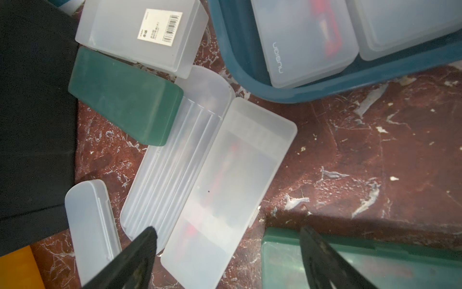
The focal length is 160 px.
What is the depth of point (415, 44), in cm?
12.2
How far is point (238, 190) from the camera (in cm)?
16.1
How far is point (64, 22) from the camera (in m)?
0.258
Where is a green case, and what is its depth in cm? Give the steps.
Pixel: (132, 96)
Endpoints: (111, 122), (134, 67)
Span in pixels = √((134 - 111)² + (122 - 67)²) = 60 px
Actual span ≈ 6.7 cm
Depth = focal length × actual span / span in pixels = 160 × 6.7 / 60 = 17.9 cm
